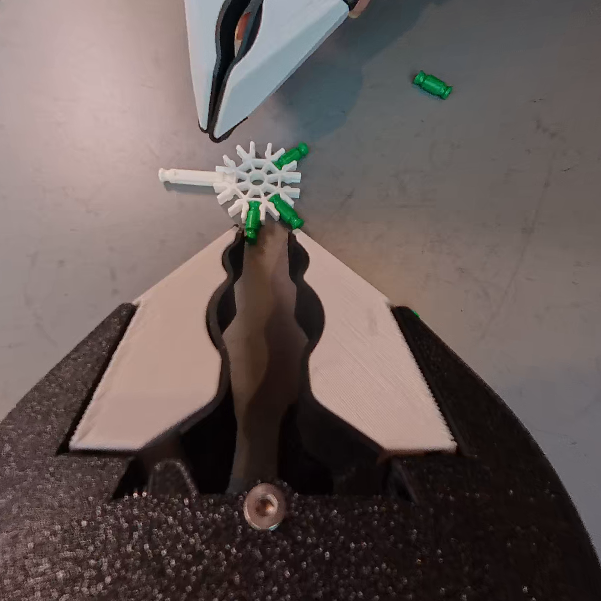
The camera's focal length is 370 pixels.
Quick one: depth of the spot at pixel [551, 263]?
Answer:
162 mm
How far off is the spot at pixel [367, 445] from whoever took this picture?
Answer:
68 mm
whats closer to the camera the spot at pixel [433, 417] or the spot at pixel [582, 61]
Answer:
The spot at pixel [433, 417]
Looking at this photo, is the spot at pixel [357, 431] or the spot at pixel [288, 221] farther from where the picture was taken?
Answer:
The spot at pixel [288, 221]
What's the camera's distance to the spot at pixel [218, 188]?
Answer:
154 mm
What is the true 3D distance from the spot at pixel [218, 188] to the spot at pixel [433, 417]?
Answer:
124 mm
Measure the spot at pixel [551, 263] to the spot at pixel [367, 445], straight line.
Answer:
139 mm
